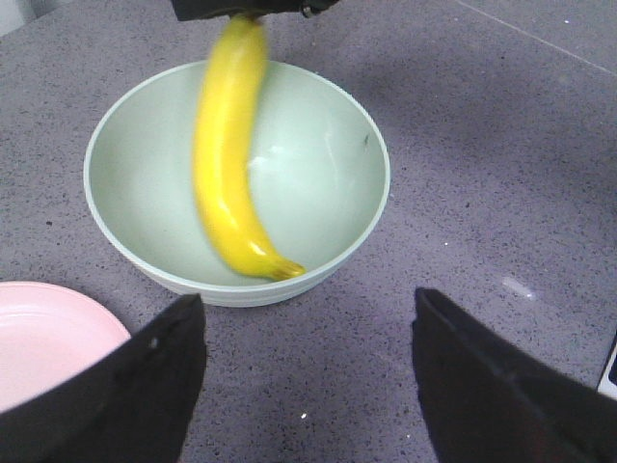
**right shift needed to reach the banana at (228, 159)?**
No.

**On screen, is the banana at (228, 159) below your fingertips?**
No.

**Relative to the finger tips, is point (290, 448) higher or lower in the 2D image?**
In the 2D image, point (290, 448) appears lower than the finger tips.

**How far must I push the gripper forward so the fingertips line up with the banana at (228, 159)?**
Around 0.227 m to go.

